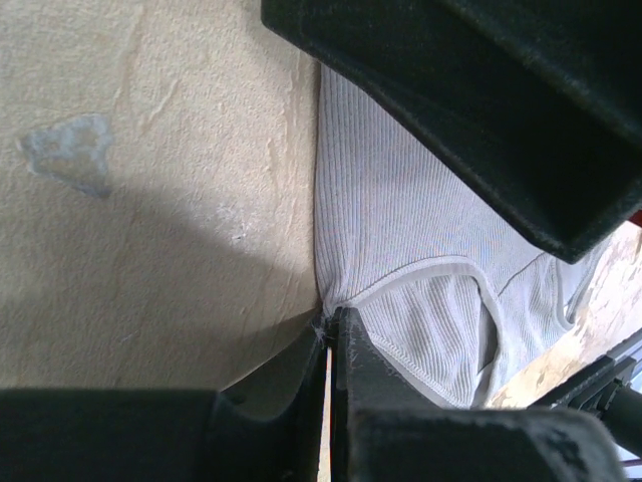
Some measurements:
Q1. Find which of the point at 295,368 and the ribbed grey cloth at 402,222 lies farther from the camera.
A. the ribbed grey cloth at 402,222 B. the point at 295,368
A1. A.

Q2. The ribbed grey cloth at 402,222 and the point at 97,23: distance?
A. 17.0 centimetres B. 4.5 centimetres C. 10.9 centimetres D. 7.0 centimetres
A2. C.

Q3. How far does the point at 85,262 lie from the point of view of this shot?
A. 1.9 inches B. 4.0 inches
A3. B.

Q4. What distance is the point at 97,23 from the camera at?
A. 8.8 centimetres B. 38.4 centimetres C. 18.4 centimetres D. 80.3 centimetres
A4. A.

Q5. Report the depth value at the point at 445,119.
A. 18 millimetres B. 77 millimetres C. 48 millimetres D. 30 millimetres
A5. B.

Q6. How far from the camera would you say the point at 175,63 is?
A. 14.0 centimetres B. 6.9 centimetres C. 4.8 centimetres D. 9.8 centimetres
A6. D.

